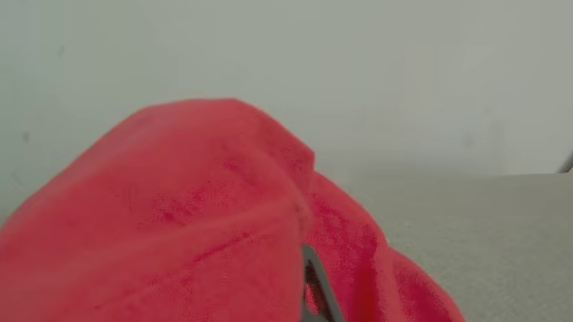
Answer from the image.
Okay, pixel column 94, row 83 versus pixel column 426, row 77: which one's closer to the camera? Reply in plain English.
When pixel column 94, row 83 and pixel column 426, row 77 are compared by distance to the camera, the closer is pixel column 94, row 83.
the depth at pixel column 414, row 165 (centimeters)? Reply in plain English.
Seen from the camera, pixel column 414, row 165 lies at a depth of 70 centimetres.
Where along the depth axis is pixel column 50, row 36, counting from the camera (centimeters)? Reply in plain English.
Looking through the camera, pixel column 50, row 36 is about 37 centimetres away.
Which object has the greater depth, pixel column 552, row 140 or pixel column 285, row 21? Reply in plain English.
Checking pixel column 552, row 140 against pixel column 285, row 21, the farther from the camera turns out to be pixel column 552, row 140.
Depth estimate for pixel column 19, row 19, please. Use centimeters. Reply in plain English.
The estimated depth of pixel column 19, row 19 from the camera is 36 centimetres.
